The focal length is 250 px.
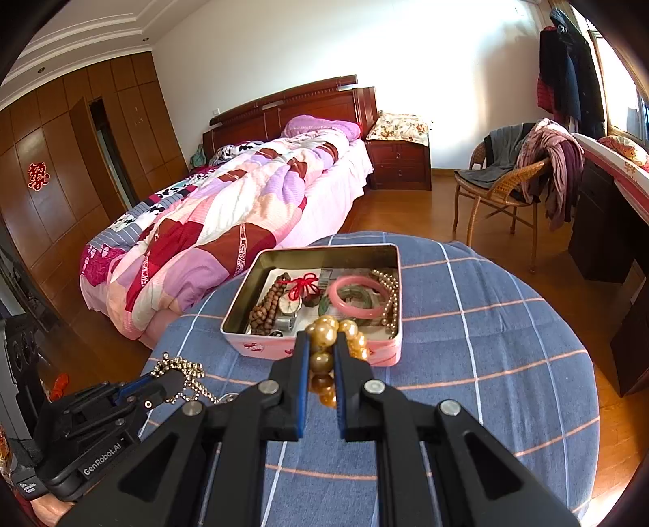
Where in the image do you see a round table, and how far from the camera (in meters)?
[507, 324], 0.218 meters

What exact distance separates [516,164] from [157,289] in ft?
4.68

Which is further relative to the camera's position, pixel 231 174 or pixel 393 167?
pixel 393 167

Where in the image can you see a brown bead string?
(266,306)

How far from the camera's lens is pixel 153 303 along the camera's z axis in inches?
24.14

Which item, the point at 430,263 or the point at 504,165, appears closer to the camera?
the point at 430,263

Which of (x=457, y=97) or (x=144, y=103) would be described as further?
(x=144, y=103)

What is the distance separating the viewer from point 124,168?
214.1 centimetres

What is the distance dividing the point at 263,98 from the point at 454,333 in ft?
8.87

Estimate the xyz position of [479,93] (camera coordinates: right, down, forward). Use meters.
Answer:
(1.419, -1.598, 1.366)

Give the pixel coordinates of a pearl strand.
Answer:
(390, 300)

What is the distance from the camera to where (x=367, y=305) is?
0.948ft

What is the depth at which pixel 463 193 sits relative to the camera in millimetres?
1176

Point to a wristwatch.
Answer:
(289,307)

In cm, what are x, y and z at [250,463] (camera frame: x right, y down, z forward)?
(-1.6, 4.6, 4.7)

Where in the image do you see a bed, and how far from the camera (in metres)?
(243, 211), 0.828 metres

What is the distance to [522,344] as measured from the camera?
0.634ft

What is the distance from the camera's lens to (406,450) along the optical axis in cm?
4.9

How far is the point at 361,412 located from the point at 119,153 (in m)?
3.44

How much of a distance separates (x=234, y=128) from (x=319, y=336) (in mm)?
2864

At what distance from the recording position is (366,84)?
1.73 metres

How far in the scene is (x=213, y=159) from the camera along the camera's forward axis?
88.35 inches

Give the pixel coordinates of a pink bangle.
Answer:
(359, 298)
